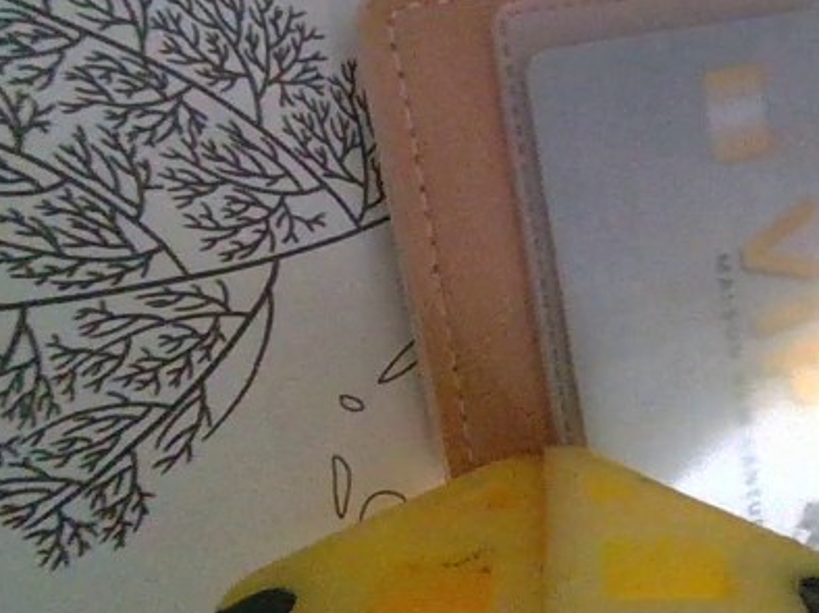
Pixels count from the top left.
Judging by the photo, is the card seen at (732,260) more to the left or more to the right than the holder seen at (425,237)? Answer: Right.
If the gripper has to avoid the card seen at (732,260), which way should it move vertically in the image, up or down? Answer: Down.
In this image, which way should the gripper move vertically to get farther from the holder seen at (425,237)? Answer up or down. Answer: Down.
